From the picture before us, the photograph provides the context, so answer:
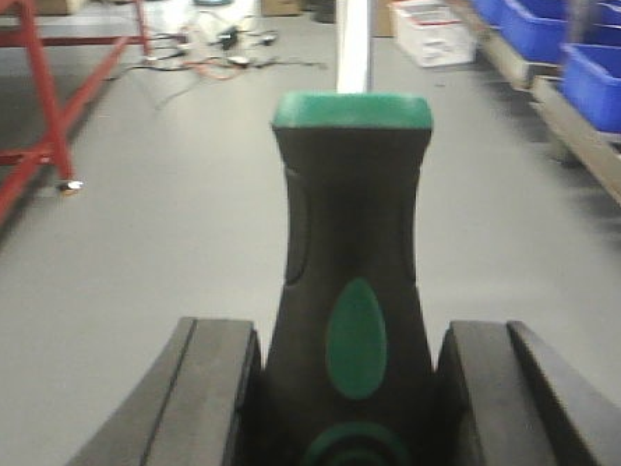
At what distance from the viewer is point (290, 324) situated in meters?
0.10

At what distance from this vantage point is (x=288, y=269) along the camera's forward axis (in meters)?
0.11

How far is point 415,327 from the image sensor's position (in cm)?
10.3

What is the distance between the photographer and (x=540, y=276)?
75.62 inches

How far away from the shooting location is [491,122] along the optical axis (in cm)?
282.2

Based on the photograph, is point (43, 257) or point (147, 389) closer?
point (147, 389)

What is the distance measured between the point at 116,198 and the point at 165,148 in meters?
0.40

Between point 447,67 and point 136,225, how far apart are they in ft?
6.12

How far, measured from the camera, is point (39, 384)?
1.67 metres

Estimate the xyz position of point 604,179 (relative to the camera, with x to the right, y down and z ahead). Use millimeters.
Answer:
(781, -142, 1790)

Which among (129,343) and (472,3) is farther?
(472,3)

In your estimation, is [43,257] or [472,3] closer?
[43,257]

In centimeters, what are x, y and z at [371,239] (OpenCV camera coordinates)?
(0.9, 0.1, 10.3)

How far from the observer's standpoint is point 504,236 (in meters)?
2.10

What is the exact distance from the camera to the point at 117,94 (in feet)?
10.58

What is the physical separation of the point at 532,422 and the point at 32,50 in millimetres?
2350

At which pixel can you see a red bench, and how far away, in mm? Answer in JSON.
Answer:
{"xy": [7, 0], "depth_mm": 1952}

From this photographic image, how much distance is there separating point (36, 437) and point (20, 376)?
214mm
